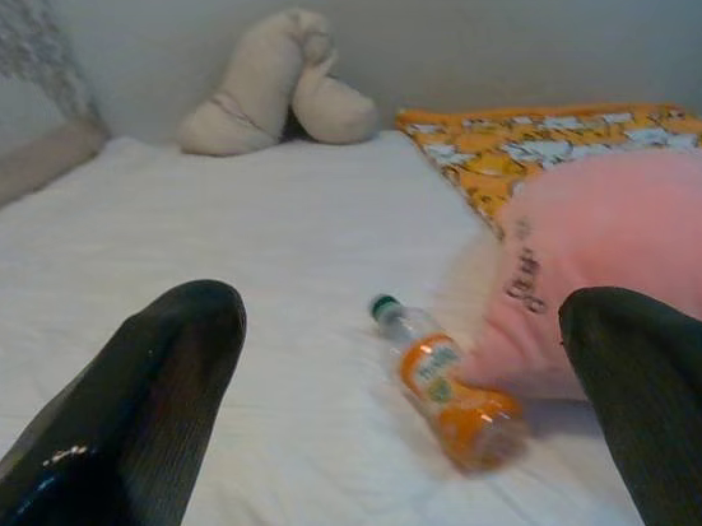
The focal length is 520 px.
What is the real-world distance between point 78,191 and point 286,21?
57.0cm

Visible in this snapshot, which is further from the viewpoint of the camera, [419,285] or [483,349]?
[419,285]

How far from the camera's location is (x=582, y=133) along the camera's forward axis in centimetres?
116.5

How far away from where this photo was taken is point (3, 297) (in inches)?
23.92

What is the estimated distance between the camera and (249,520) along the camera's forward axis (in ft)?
1.107

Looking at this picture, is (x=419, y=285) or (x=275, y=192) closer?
(x=419, y=285)

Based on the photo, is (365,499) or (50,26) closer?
(365,499)

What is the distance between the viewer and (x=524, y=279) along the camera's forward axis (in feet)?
1.243

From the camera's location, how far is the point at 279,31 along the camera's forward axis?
1.149 metres

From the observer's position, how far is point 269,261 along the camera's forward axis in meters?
0.672

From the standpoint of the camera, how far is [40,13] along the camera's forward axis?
115.9 cm

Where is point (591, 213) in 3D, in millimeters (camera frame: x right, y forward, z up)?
(178, 379, 37)

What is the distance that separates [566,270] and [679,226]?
0.077 metres

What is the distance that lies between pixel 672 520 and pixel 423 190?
83.1 cm

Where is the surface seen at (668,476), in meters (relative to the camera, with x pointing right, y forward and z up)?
(0.045, 0.072, -0.030)

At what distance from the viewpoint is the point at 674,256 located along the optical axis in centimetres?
32.3

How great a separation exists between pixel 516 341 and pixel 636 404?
0.287 meters

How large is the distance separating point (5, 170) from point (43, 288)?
43.6 centimetres

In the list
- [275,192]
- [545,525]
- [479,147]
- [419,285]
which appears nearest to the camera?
[545,525]

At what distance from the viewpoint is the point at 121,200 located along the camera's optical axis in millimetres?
910

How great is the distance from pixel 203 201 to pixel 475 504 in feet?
2.261

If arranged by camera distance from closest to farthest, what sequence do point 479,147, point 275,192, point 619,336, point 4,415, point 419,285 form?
point 619,336
point 4,415
point 419,285
point 275,192
point 479,147

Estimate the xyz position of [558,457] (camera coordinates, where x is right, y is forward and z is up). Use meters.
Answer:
(0.145, 0.362, -0.136)
